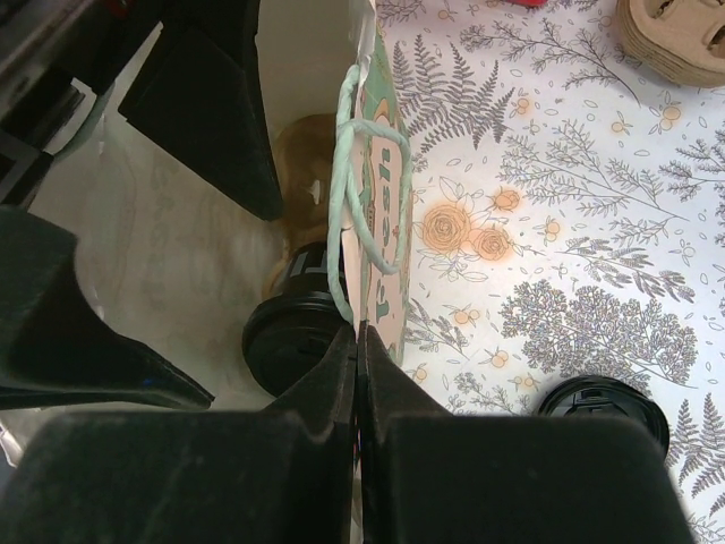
**Which lies at the greater depth: point (463, 273) or point (134, 282)?**
point (463, 273)

**Is point (329, 518) at a shallower depth than point (205, 308)?**
yes

**is point (482, 22) nearer to camera compared to point (367, 286)**
no

**How much is the distance from point (205, 308) to point (198, 96)? Report lengths in centimetres.**
15.4 cm

